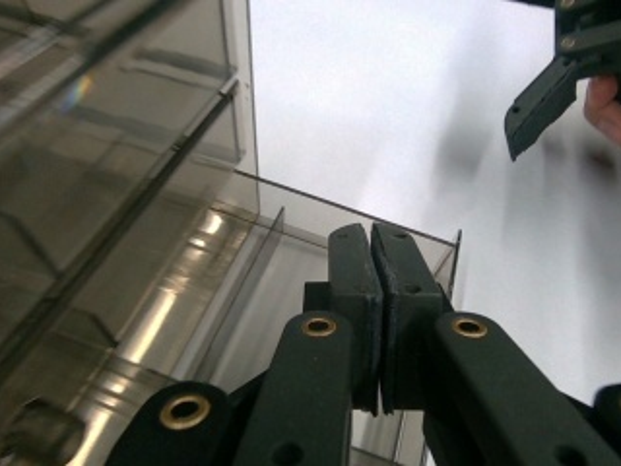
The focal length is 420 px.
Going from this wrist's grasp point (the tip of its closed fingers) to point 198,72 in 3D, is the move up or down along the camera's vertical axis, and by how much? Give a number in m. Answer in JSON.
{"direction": "up", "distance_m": 0.048}

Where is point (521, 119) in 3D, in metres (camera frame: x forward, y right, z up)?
(0.169, 0.087, 0.047)

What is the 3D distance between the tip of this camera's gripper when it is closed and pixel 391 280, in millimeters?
33

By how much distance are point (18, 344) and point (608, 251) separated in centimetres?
21.9

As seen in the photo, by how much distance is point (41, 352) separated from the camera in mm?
82

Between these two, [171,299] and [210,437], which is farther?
[171,299]

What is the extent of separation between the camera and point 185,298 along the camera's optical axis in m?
0.160

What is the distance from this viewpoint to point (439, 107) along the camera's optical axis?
244mm

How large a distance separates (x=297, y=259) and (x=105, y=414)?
84mm

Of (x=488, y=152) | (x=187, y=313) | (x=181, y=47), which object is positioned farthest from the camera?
(x=488, y=152)

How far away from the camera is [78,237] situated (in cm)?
8.3

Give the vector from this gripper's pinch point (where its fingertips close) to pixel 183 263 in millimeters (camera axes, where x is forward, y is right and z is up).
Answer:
(55, -65, -4)

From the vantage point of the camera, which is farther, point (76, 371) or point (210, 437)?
point (76, 371)

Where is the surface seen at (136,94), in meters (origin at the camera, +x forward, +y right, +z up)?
(0.087, -0.035, 0.028)

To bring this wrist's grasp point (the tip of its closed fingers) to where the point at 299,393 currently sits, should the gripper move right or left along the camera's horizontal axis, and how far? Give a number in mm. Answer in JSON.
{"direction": "left", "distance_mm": 16}

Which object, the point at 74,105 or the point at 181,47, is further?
the point at 181,47

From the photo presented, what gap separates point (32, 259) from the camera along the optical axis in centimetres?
7.4

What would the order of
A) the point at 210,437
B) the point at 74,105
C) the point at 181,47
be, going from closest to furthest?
the point at 210,437, the point at 74,105, the point at 181,47

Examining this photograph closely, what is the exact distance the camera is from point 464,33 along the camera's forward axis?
299mm

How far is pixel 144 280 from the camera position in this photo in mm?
111

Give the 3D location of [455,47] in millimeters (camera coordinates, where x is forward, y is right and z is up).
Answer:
(287, 101, 129)

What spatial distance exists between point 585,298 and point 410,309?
13.7cm

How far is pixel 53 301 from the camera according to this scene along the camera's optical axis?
8.1 cm

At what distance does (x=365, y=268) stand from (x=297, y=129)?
153mm

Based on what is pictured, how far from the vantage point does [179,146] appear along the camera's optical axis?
11.0 cm
